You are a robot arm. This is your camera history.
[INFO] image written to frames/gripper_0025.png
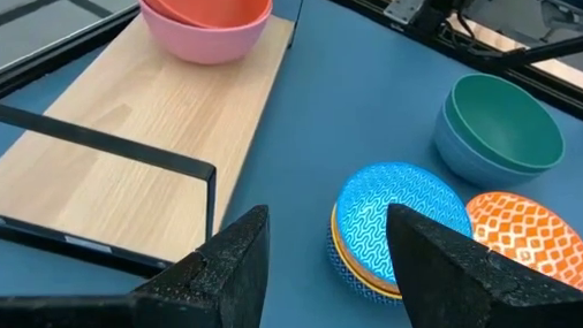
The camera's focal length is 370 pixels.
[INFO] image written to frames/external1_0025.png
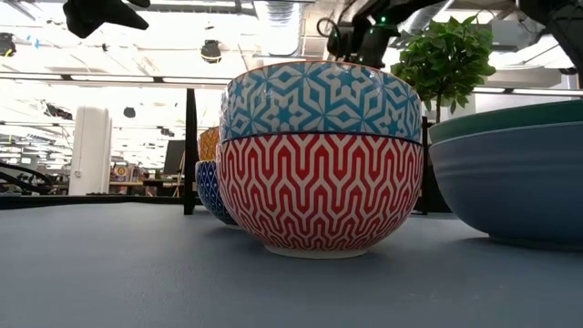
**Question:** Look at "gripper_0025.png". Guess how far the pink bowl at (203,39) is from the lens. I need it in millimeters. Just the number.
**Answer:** 378

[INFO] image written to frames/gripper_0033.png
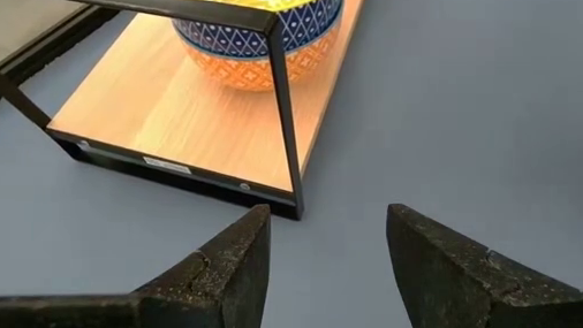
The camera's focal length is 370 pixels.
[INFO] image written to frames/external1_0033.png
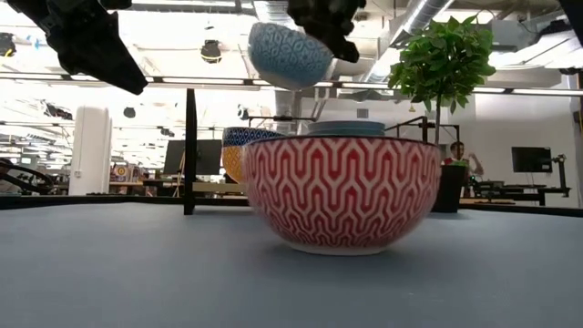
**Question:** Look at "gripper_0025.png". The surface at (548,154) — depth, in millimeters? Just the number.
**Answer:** 468

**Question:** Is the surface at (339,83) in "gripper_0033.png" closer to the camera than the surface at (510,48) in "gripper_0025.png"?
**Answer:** yes

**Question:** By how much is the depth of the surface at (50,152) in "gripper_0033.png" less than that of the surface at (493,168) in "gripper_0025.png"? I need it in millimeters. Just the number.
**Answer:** 110

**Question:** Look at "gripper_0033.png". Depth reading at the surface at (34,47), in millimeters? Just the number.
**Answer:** 370

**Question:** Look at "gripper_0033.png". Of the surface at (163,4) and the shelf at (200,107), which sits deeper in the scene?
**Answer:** shelf at (200,107)

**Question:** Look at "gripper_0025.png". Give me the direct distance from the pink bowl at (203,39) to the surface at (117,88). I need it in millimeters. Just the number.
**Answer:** 110

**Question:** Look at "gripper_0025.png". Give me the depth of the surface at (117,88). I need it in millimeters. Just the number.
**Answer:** 399

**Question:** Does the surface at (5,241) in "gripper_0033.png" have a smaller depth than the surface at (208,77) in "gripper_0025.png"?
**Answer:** yes

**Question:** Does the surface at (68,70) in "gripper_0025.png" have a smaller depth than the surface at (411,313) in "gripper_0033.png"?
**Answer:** no

